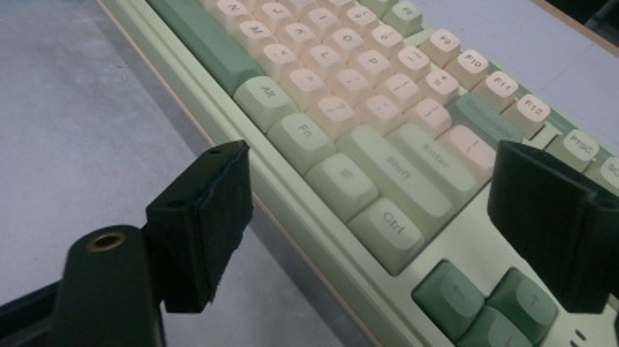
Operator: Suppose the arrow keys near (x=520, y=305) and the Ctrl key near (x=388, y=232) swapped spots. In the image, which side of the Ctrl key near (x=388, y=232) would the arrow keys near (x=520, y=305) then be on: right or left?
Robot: left
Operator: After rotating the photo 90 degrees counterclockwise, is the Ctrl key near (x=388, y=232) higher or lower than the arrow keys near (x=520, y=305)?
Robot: lower
